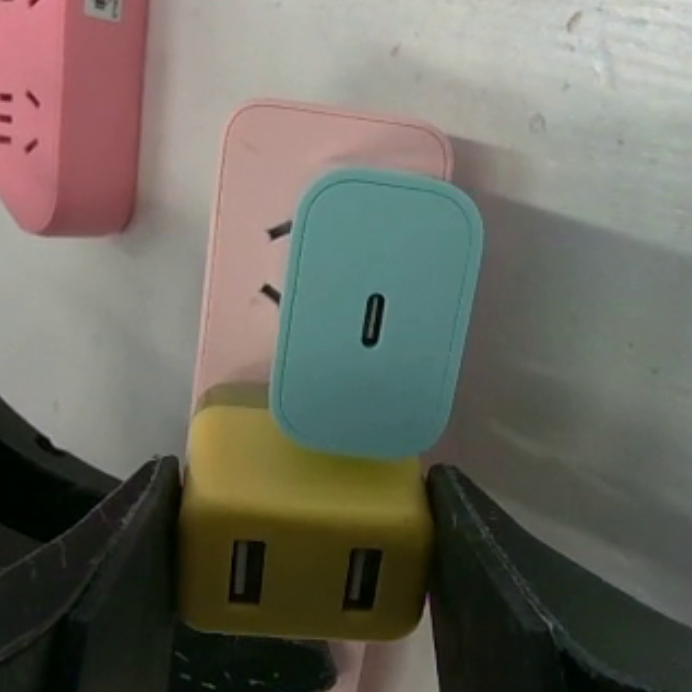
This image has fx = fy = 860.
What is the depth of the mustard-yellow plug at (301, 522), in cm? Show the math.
Actual size ≈ 3.7 cm
Opposite edges: (182, 511), (428, 534)
Apparent size = √((428 - 182)² + (534 - 511)²) = 247 px
Depth = focal length × actual size / apparent size = 860 × 3.7 / 247 = 12.9 cm
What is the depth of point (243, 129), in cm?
15.7
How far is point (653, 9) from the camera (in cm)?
14.4
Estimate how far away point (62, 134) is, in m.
0.25
